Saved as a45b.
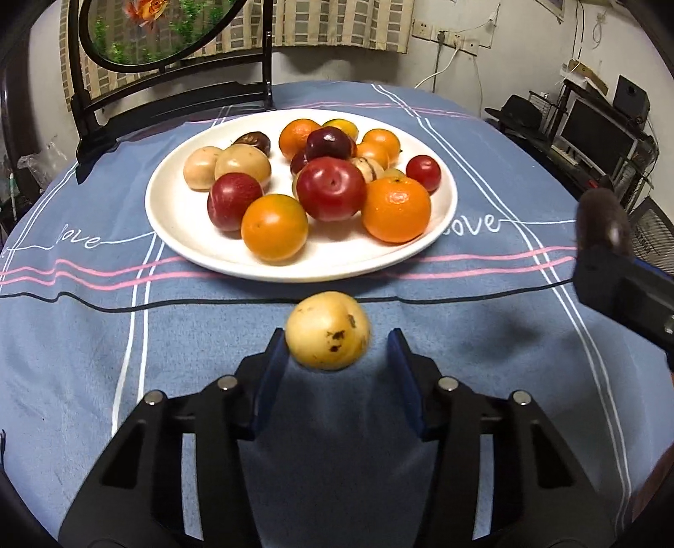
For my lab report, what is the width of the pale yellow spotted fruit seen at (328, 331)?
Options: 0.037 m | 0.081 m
0.037 m

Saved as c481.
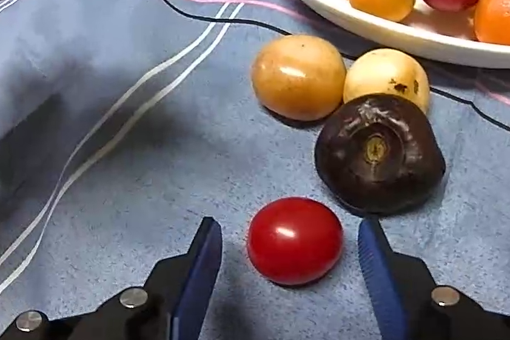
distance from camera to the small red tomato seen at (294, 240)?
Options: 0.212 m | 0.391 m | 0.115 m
0.115 m

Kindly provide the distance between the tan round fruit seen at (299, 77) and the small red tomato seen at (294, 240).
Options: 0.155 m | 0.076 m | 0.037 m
0.076 m

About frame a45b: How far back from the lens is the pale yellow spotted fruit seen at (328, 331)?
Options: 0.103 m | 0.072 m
0.103 m

